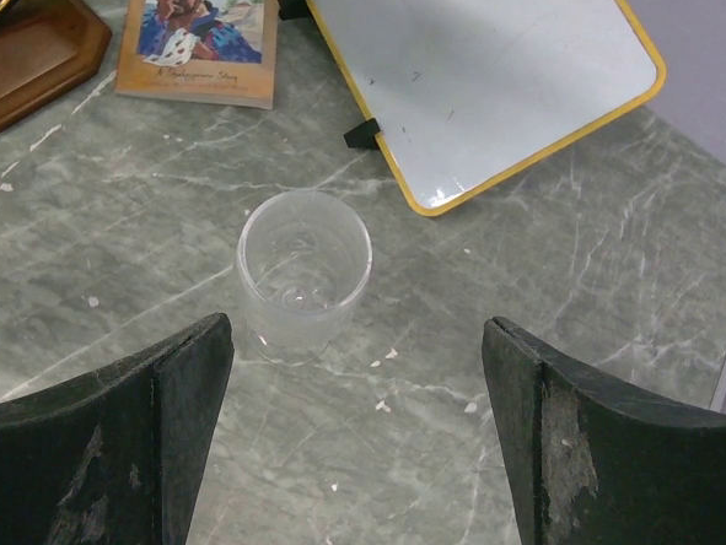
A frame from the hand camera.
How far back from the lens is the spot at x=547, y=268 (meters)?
about 0.436m
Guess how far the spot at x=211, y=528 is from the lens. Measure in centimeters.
about 33.2cm
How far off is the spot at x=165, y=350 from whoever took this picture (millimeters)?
about 109mm
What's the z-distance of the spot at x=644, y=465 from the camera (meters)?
about 0.065m
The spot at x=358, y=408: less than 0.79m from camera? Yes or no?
yes
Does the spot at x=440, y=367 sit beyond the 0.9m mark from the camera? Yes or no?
no
